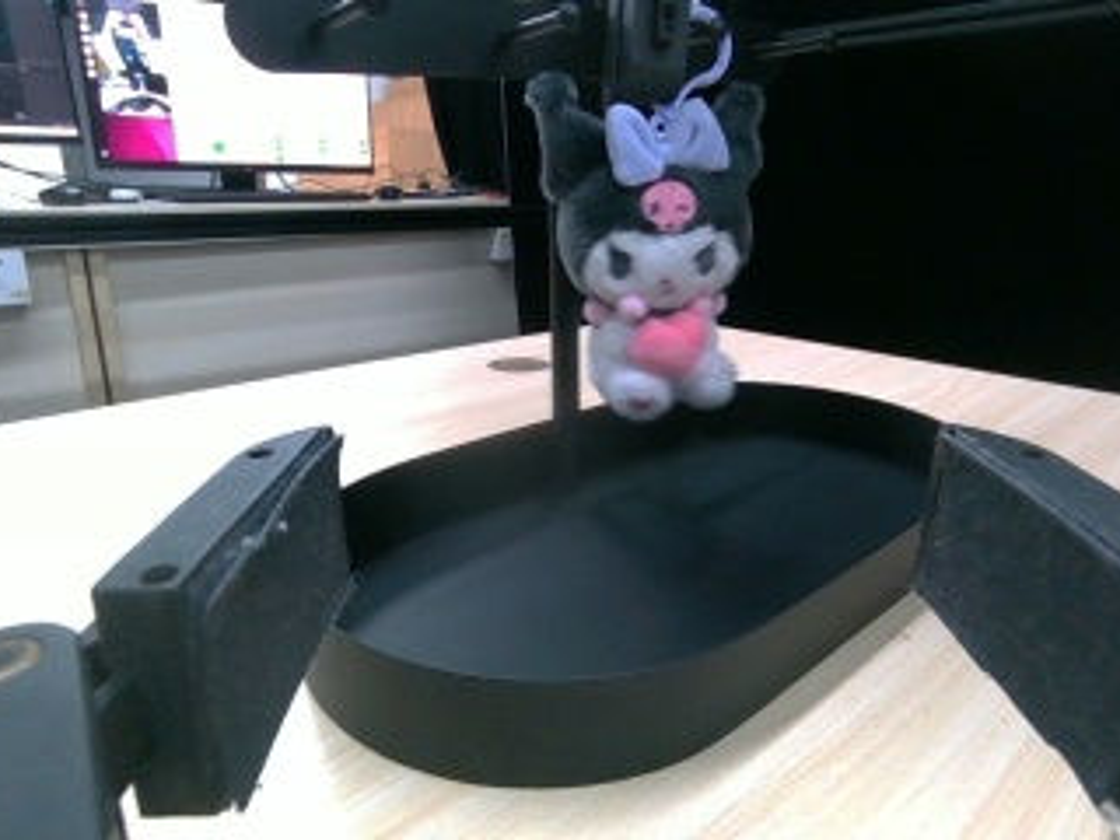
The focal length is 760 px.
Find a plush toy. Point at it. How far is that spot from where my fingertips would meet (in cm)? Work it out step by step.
Where the fingertips would meet: pixel (621, 471), depth ≈ 11.4 cm
Plush toy: pixel (645, 176), depth ≈ 26.7 cm
Forward = object depth - fingertip depth = 26.7 - 11.4 = 15.3 cm
Right of the fingertips ≈ 2.2 cm
Down from the fingertips ≈ -9.3 cm
Straight-line distance = √(forward² + right² + down²) = √(15.3² + 2.2² + (-9.3)²) = 18.0 cm
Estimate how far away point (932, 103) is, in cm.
90.9
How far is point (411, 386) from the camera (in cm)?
52.5
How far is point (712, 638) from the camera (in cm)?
23.7
